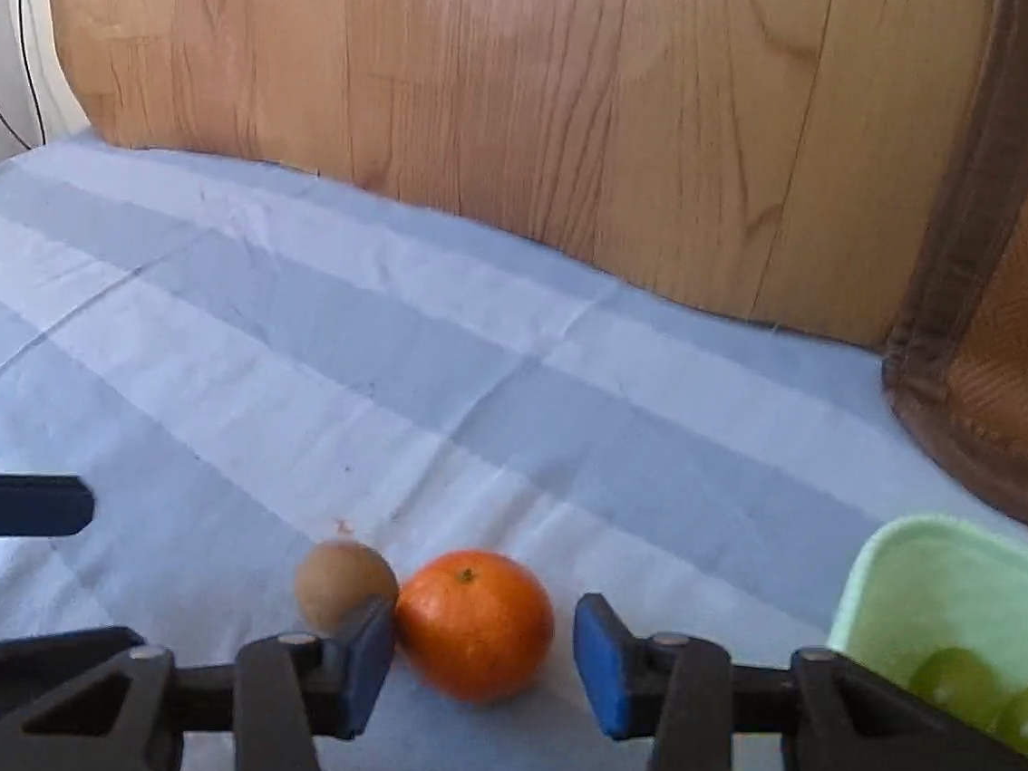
Question: check: width of the orange at 475,619 < 0.07 m?
Answer: yep

Question: Checking: how far is the striped blue sheet at 268,361 from the brown kiwi at 339,573? Tell me briefly.
Answer: 0.137 m

